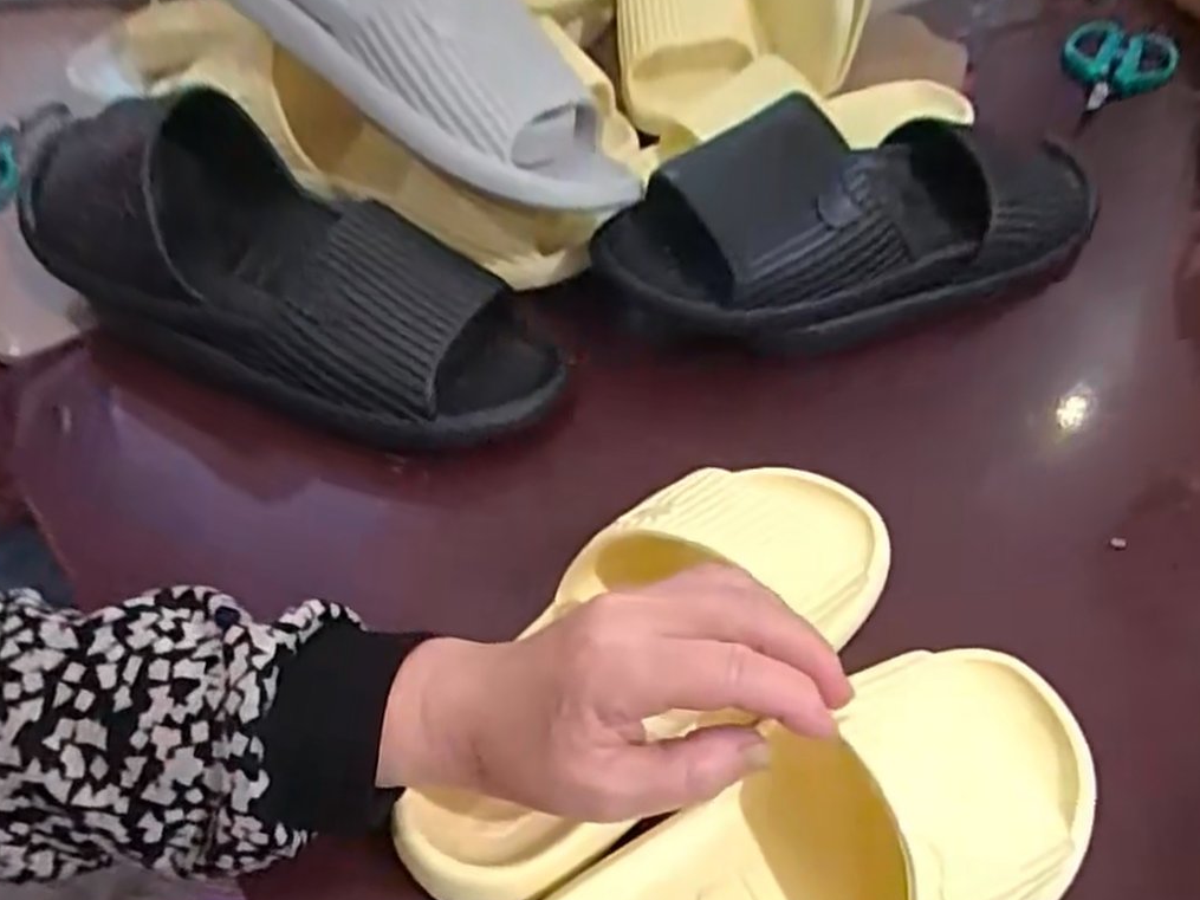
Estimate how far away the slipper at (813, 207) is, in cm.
52.4
